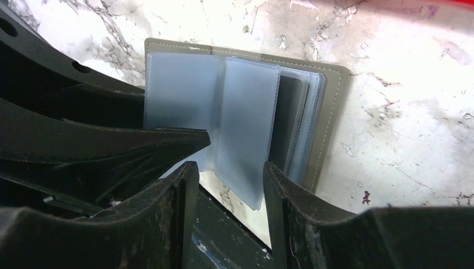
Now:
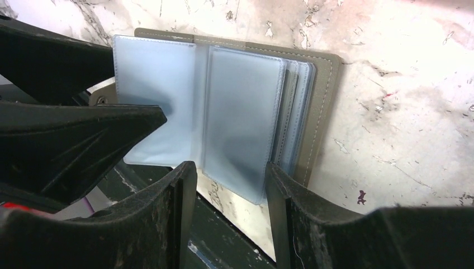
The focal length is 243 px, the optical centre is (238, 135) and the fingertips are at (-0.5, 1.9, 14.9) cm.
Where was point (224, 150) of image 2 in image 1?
[233, 153]
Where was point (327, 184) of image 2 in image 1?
[334, 184]
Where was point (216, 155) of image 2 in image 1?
[227, 158]
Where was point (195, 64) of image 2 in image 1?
[215, 75]
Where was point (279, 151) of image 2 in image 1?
[290, 153]
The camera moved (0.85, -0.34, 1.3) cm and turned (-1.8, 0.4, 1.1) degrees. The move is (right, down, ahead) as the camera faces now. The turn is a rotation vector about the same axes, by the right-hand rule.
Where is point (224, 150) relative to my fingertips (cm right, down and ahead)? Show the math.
Match in image 1: (233, 153)
Lens distortion: small
Corrected for the turn = (233, 153) rotated by (1.8, -0.4, -1.1) degrees = (232, 145)
Shift in x = 232 - 224 = 8 px, too small to triangulate
Depth ~ 17.3 cm
Right of the camera = (x - centre x) * depth / focal length = (224 - 238) * 17.3 / 243 = -1.0 cm
Down from the camera = (y - centre y) * depth / focal length = (150 - 135) * 17.3 / 243 = 1.1 cm
Offset = (right, down, depth) - fingertips = (-1.0, 1.1, 17.3) - (-0.5, 1.9, 14.9) = (-0.5, -0.8, 2.4) cm
Between the fingers? no
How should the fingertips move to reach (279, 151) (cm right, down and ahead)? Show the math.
Match in image 1: (290, 153)
Lens distortion: small
Corrected for the turn = (290, 153) rotated by (1.8, -0.4, -1.1) degrees = (288, 144)
Shift in x = 288 - 279 = 9 px, too small to triangulate
Depth ~ 15.3 cm
Right of the camera = (x - centre x) * depth / focal length = (279 - 238) * 15.3 / 243 = 2.6 cm
Down from the camera = (y - centre y) * depth / focal length = (151 - 135) * 15.3 / 243 = 1.0 cm
Offset = (right, down, depth) - fingertips = (2.6, 1.0, 15.3) - (-0.5, 1.9, 14.9) = (3.1, -0.9, 0.4) cm
Between the fingers? maybe
